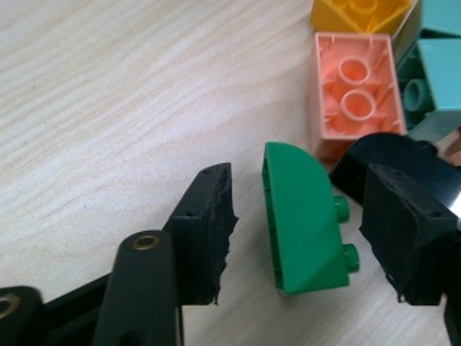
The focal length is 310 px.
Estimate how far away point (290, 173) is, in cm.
10.7
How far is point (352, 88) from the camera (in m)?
0.13
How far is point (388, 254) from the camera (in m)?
0.08
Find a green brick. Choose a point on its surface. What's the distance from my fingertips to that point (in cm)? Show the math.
Where the fingertips would meet: at (300, 194), depth ≈ 11.4 cm
Green brick: at (300, 216), depth ≈ 10.2 cm
Ahead = object depth - fingertip depth = 10.2 - 11.4 = -1.2 cm
Right of the fingertips ≈ -0.1 cm
Down from the fingertips ≈ 0.7 cm
Straight-line distance = √(ahead² + right² + down²) = √((-1.2)² + (-0.1)² + 0.7²) = 1.4 cm
